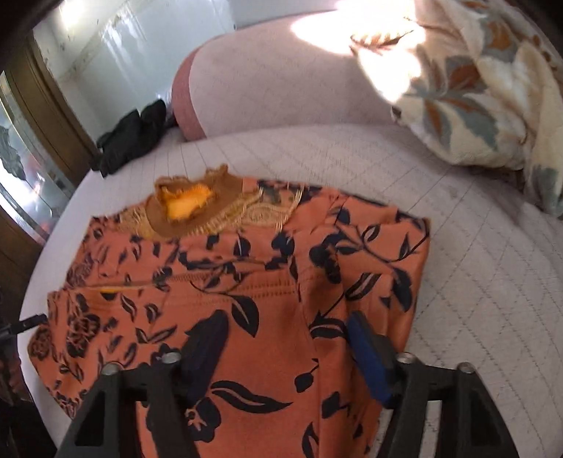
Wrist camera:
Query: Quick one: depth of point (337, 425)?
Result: About 76 mm.
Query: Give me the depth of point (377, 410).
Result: About 89 mm.
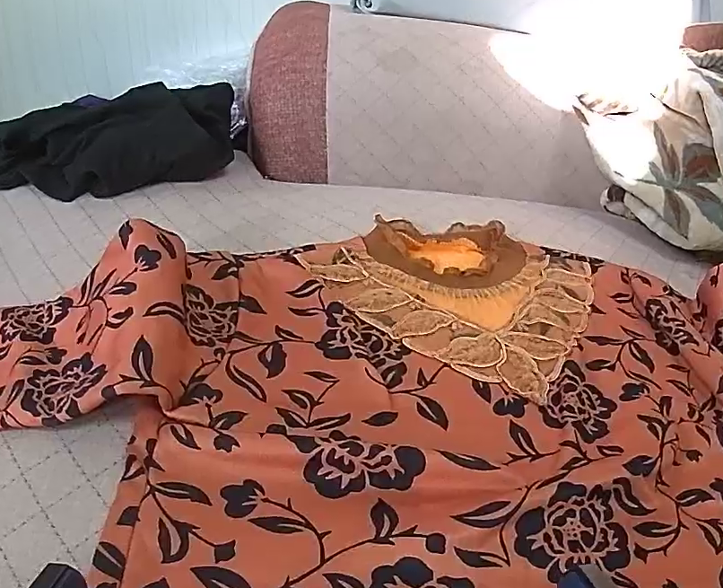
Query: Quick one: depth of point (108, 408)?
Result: About 330 mm.
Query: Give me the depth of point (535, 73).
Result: About 701 mm.
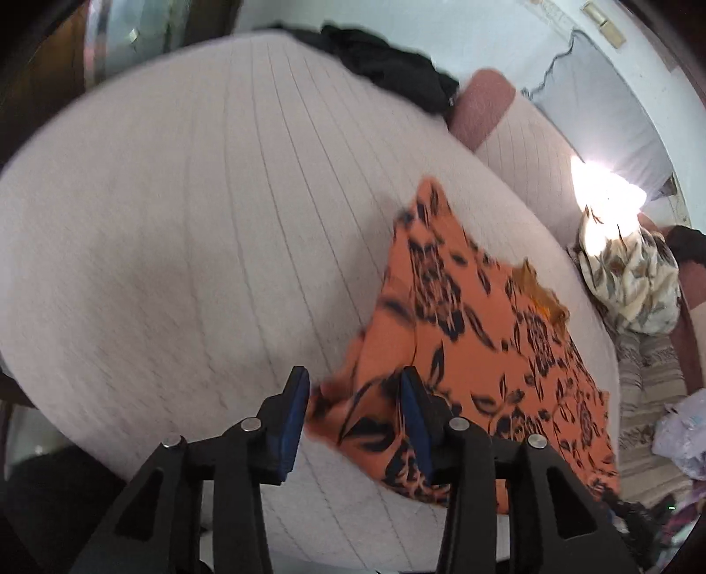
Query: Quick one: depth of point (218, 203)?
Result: About 183 mm.
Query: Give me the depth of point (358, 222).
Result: About 238 mm.
